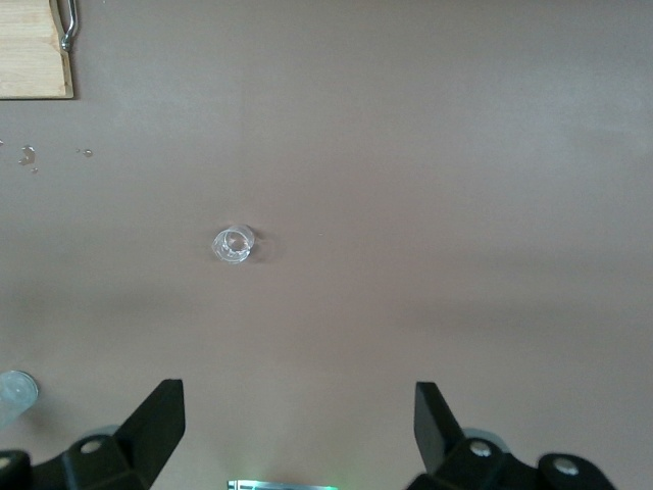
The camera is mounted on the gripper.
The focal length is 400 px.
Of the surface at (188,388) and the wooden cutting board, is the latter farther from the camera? Nope
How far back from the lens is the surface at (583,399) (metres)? 0.644 meters, roughly.
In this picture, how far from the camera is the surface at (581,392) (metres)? The surface at (581,392) sits about 0.641 meters away.
